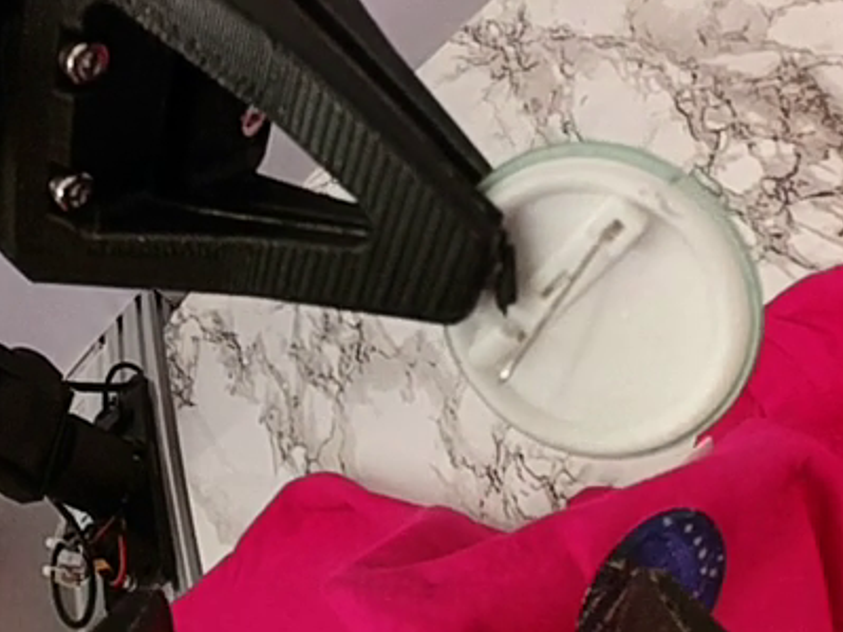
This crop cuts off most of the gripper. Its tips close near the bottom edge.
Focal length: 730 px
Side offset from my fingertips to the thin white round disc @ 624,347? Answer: right by 2.9 centimetres
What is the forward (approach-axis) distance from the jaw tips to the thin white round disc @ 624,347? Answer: approximately 1.2 centimetres
